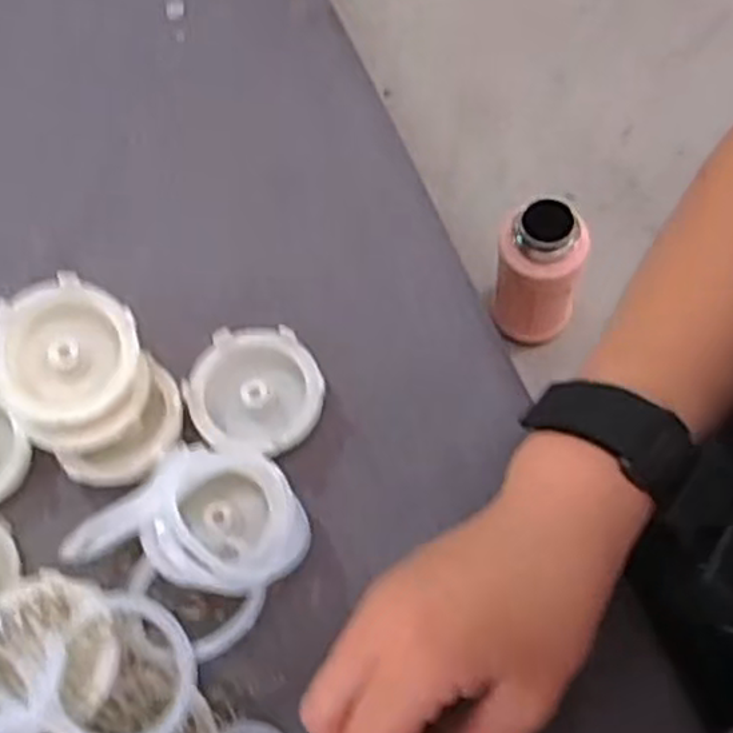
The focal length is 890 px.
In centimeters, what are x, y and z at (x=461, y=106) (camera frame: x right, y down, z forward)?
(14.1, -37.5, 129.7)

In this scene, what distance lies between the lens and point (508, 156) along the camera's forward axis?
1.26 metres

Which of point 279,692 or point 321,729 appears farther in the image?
point 279,692

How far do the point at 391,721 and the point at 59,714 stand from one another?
0.12 m

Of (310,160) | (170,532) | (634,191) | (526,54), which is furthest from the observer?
(526,54)

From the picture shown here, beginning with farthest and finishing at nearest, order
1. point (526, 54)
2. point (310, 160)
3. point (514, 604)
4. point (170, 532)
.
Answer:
point (526, 54)
point (310, 160)
point (170, 532)
point (514, 604)

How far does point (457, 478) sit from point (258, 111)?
0.22m

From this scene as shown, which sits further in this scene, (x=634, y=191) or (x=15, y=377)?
(x=634, y=191)

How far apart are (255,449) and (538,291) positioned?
797 millimetres

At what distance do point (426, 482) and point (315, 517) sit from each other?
0.05m

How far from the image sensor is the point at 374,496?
0.36 metres

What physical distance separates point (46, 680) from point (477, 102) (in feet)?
3.75

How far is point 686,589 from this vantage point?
284 mm

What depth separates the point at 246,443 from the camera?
0.36 metres

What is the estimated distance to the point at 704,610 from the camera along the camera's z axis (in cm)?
28.7

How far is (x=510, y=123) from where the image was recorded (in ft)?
4.20

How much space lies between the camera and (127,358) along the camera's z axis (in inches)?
13.80

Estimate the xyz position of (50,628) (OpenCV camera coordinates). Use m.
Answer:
(-0.109, 0.091, 0.309)

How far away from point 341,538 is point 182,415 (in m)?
0.08

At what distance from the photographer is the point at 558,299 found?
1.10 meters

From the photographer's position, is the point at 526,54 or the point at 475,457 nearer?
the point at 475,457

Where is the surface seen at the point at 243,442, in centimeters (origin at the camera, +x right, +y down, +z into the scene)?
(-4.9, 3.1, 35.8)

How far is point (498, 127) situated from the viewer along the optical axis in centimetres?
128.0
